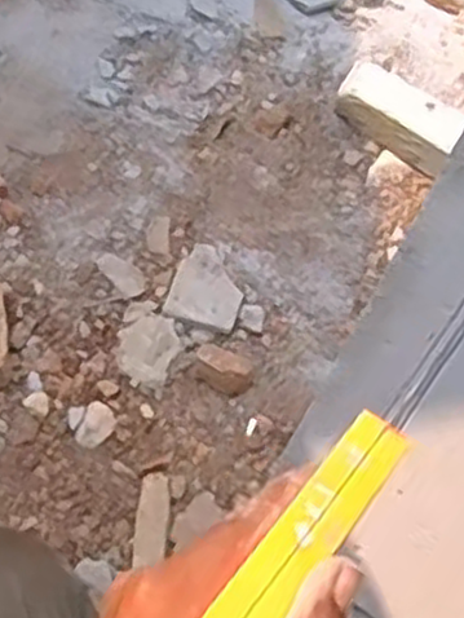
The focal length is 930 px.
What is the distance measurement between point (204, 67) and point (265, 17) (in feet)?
0.389

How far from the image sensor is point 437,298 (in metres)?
0.602

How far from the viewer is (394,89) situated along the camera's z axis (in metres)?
1.015

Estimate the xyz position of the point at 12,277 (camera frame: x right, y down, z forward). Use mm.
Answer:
(-223, -32, 929)

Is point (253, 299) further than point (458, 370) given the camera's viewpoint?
Yes

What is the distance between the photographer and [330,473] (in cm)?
35.3

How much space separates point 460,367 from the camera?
62.2 centimetres

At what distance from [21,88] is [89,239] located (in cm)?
21.2

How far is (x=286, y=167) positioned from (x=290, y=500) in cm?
74.7

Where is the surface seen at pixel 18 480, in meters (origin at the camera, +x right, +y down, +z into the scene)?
(-0.197, 0.157, 0.852)

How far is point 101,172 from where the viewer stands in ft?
3.317

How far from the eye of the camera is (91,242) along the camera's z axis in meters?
0.971

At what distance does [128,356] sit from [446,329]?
0.386m

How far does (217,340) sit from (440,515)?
30.9cm

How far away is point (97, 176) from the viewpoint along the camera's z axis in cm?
100.8

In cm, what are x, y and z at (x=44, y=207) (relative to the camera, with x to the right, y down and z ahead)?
(-20.2, -11.0, 98.6)

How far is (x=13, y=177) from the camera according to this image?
99.1 cm

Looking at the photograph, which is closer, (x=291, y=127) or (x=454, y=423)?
(x=454, y=423)

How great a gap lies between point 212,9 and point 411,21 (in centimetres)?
25.5

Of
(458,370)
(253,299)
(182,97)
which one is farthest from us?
(182,97)

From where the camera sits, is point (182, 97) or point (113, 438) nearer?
point (113, 438)

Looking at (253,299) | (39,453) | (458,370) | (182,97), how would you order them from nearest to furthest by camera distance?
(458,370), (39,453), (253,299), (182,97)

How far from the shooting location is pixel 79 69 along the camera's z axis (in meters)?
1.062
